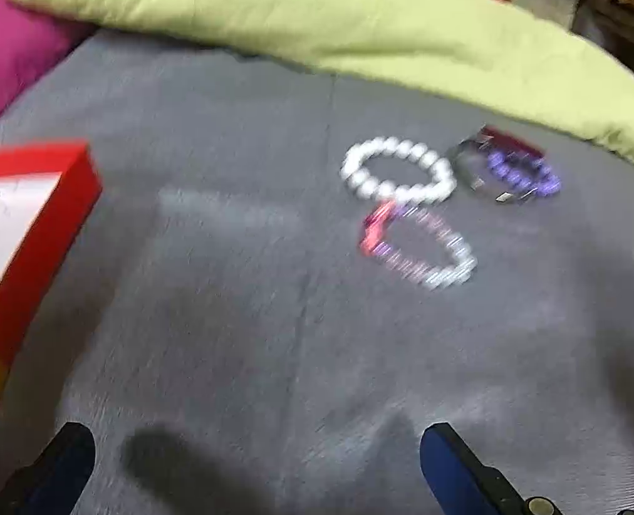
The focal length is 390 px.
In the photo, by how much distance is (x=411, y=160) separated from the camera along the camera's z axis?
0.24 metres

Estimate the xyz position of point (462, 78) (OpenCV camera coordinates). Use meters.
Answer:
(0.148, -0.180, 0.334)

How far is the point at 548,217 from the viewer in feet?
0.73

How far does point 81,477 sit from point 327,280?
12.1 cm

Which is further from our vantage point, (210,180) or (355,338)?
(210,180)

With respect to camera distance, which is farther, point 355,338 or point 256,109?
point 256,109

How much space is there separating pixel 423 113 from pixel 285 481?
0.940 feet

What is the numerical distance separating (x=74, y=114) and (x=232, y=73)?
14.1 centimetres

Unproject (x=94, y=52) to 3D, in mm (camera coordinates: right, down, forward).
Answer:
(-225, -236, 325)

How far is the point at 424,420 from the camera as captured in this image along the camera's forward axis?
125mm

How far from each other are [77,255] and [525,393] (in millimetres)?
210

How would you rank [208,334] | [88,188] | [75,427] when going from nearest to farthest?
[75,427]
[208,334]
[88,188]

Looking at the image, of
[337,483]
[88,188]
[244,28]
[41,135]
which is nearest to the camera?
[337,483]

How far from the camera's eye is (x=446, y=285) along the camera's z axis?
6.74 inches

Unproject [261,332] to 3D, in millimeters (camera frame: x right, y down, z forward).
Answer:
(-21, 28, 144)

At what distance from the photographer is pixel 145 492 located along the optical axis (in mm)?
96

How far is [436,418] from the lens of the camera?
0.13 m

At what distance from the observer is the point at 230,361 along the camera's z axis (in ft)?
0.44

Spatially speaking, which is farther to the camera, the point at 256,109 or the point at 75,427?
the point at 256,109

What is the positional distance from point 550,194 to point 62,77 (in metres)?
0.45

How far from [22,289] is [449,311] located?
18.0cm

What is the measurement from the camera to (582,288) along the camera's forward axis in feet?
0.60

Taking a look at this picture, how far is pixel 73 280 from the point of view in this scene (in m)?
0.15
